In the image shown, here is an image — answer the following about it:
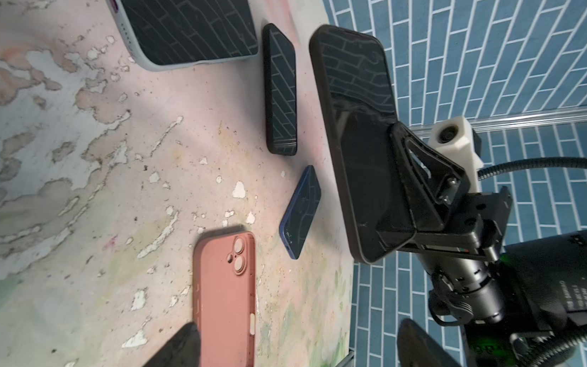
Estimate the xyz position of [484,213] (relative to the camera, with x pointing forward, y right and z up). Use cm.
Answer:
(15.8, 12.9, -1.9)

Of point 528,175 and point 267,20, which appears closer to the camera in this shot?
point 267,20

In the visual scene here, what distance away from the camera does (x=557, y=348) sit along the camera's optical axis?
0.170m

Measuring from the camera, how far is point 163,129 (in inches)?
6.95

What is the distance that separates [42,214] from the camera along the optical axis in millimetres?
118

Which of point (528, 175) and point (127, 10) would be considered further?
point (528, 175)

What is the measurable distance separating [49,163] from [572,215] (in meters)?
1.033

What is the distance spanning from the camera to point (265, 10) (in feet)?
1.013

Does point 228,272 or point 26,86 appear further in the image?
point 228,272

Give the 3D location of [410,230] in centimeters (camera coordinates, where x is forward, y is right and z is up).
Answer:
(16.6, 8.3, -3.1)

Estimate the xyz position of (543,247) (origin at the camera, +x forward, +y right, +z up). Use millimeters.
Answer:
(179, 194, -46)

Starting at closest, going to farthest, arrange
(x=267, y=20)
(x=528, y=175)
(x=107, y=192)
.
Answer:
(x=107, y=192) < (x=267, y=20) < (x=528, y=175)

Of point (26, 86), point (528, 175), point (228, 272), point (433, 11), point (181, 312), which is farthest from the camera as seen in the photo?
point (528, 175)

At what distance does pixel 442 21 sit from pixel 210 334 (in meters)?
0.722

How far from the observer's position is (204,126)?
0.699 ft

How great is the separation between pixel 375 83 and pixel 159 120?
0.510 feet

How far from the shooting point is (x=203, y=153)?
210mm

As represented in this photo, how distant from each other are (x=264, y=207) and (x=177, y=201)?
0.407ft

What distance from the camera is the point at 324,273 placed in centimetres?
49.9

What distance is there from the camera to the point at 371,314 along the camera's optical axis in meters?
0.756

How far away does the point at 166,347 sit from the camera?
0.249ft

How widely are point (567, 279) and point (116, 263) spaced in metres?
0.303

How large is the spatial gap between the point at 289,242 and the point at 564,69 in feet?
2.758
